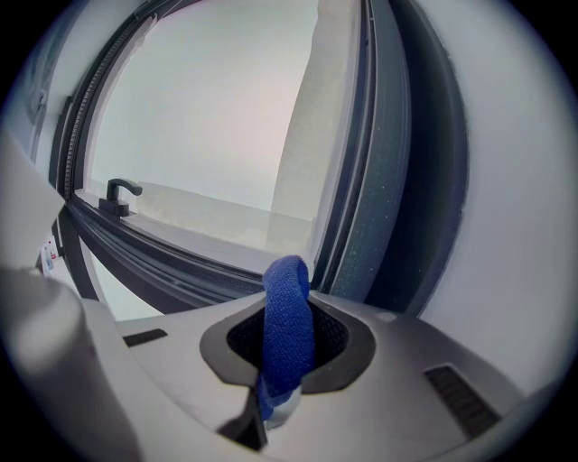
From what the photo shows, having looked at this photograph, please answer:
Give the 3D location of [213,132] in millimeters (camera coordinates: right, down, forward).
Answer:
(-99, -121, 140)

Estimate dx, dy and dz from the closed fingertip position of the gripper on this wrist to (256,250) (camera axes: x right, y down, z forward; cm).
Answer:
(-3.7, -2.3, 5.7)

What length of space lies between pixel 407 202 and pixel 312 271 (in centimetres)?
9.3

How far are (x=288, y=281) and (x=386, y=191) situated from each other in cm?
8.0

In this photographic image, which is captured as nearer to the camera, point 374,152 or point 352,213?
point 374,152

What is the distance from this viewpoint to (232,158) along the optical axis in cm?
14.6

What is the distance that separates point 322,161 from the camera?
13.7 centimetres

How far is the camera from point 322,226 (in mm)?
134

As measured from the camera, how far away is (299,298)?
0.230ft

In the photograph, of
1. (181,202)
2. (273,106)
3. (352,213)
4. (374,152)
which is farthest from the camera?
(181,202)

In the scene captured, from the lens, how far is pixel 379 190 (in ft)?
0.232

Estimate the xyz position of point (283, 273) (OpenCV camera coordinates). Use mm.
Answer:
(-5, 31, 85)

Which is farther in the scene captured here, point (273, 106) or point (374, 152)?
point (273, 106)

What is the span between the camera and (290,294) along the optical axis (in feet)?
0.232

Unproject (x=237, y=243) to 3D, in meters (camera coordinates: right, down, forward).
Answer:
(-0.070, 0.022, 0.167)

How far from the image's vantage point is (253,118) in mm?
134

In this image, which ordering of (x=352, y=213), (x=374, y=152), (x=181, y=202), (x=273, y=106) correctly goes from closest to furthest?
(x=374, y=152), (x=352, y=213), (x=273, y=106), (x=181, y=202)

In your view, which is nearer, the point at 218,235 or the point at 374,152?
the point at 374,152

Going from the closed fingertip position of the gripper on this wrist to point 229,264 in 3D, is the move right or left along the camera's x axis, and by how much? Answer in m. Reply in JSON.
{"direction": "left", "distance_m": 0.055}

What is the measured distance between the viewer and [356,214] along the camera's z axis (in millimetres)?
74

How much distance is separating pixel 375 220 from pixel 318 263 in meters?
0.064

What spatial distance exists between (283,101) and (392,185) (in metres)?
0.154

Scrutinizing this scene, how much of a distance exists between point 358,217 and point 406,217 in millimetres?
32

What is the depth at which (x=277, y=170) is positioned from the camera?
145 mm

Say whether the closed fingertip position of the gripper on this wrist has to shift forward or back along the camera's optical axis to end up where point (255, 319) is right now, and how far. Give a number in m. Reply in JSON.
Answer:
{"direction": "back", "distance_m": 0.036}

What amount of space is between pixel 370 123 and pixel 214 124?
177 millimetres

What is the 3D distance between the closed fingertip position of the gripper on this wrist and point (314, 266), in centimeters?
3.6
